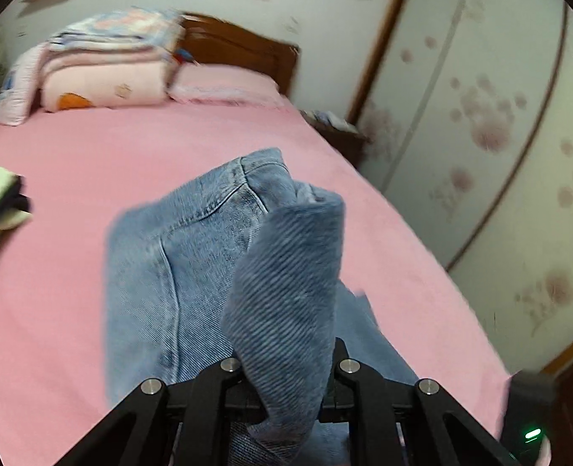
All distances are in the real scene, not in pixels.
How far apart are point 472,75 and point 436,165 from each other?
559 millimetres

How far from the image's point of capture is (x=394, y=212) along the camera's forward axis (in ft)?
2.022

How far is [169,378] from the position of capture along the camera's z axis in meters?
0.110

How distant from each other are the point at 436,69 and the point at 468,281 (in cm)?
116.7

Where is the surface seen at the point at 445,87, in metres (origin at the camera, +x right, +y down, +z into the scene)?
(0.866, -0.809, 1.053)

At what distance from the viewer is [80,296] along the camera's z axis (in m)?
0.226

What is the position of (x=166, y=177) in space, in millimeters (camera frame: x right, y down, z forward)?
(-244, -115, 482)

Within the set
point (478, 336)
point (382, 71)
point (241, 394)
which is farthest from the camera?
point (382, 71)

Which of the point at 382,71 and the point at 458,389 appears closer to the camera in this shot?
the point at 458,389

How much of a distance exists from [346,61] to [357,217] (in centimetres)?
155.5

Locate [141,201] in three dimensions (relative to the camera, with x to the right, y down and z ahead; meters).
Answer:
(-0.250, -0.057, 0.398)

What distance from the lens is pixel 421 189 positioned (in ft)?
4.300

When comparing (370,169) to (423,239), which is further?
(370,169)

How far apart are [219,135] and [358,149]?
3.558 feet

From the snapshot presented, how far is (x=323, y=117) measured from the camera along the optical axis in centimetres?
153.1

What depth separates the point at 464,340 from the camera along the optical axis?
32.2 cm

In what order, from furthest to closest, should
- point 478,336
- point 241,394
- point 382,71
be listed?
point 382,71 → point 478,336 → point 241,394

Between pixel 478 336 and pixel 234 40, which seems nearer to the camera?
pixel 478 336

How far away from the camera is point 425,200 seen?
1288 millimetres

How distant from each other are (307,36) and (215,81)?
741 millimetres

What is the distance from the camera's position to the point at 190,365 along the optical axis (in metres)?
0.115

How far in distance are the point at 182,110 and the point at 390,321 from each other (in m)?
1.023

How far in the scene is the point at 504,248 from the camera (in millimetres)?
802
